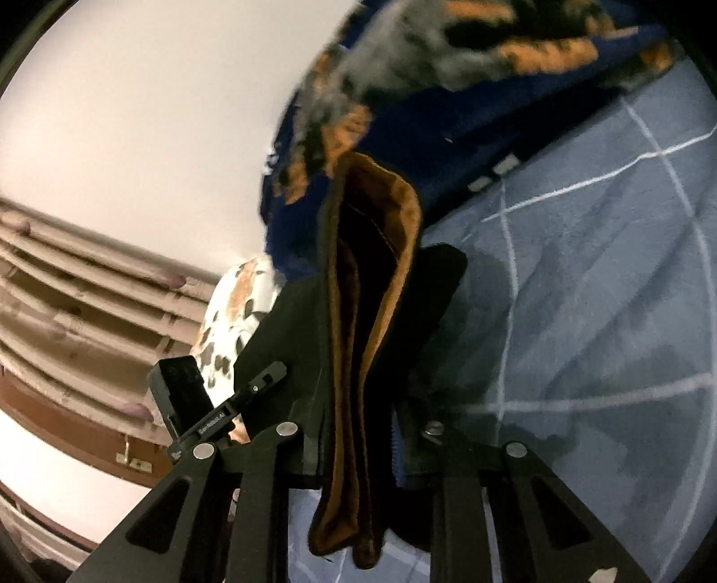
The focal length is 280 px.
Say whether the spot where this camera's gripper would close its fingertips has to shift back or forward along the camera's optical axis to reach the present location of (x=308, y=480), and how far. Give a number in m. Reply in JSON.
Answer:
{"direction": "back", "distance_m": 0.069}

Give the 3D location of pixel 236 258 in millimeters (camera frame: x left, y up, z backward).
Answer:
(409, 157, -871)

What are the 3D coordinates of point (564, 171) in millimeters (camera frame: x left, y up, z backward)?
(-133, 86, -125)

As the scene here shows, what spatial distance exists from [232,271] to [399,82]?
826 millimetres

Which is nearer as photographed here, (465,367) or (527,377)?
(527,377)

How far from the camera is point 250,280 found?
0.70 m

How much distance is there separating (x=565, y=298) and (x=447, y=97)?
0.15 metres

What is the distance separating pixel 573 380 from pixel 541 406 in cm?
2.2

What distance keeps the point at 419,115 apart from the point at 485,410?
0.21 metres

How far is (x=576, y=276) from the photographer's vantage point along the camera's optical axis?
0.11m

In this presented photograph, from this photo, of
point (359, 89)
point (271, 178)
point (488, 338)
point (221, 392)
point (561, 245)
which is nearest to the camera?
point (561, 245)

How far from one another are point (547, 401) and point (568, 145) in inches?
6.45

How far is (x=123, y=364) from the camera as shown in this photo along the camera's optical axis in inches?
31.14

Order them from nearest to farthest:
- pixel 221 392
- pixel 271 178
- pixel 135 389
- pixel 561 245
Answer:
pixel 561 245
pixel 271 178
pixel 221 392
pixel 135 389

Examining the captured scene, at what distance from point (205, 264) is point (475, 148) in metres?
1.02

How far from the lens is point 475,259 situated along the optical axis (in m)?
0.18

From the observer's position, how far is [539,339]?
0.412 ft

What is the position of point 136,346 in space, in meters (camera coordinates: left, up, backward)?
(0.840, -0.159, -0.797)

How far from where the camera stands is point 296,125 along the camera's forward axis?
1.026 ft

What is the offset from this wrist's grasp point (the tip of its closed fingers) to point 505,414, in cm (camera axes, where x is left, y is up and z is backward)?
(-8.1, -2.4, 0.0)

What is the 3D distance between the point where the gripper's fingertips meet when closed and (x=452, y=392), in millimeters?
74

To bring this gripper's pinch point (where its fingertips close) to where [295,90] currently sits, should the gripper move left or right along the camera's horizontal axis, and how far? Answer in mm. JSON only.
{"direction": "left", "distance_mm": 94}

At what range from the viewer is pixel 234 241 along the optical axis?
0.77 meters

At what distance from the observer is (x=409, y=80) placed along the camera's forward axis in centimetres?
14.9

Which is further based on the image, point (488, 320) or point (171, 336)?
point (171, 336)

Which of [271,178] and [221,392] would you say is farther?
[221,392]

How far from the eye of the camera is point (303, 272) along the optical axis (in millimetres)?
433
